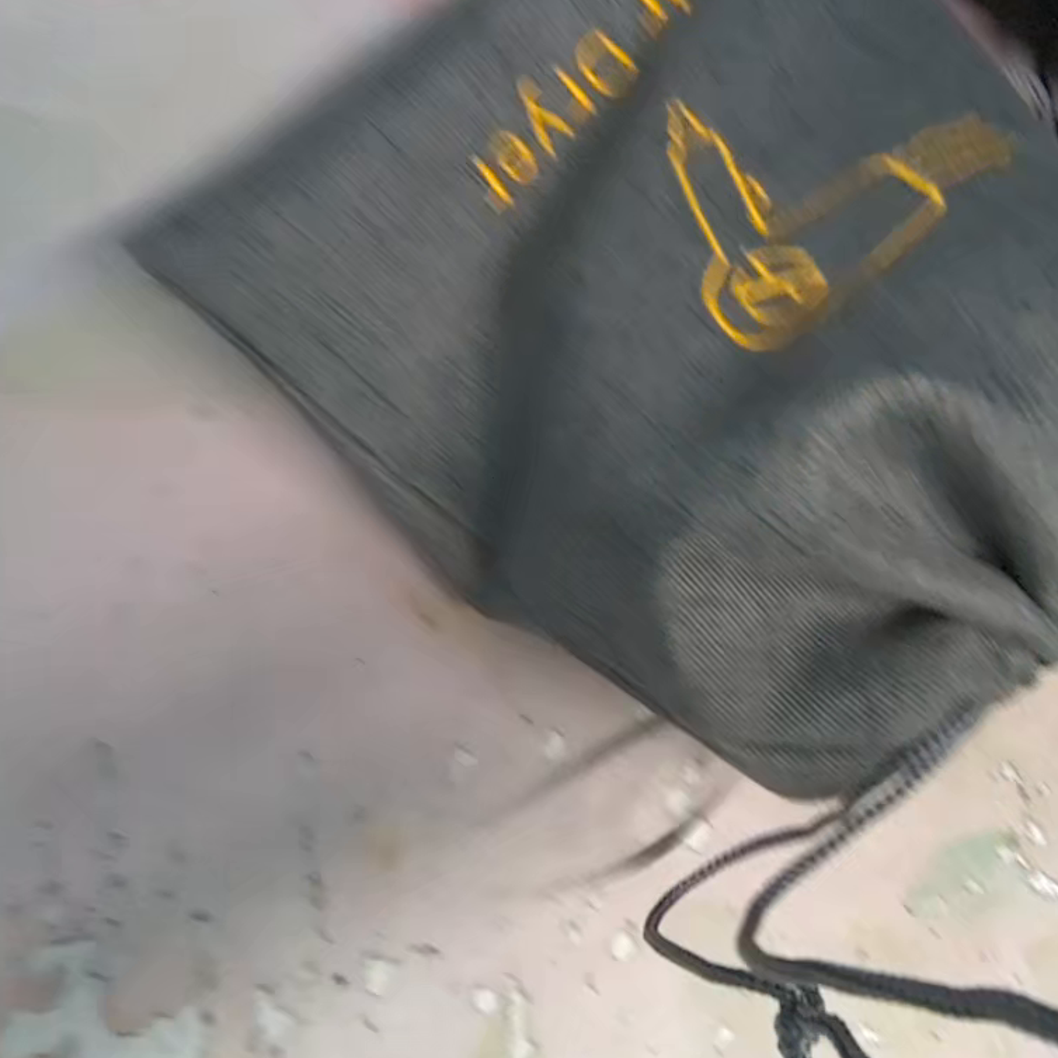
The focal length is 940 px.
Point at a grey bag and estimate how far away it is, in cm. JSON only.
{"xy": [674, 270], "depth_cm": 19.5}
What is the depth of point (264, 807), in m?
0.225
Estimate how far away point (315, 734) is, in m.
0.230
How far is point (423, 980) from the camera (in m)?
0.222
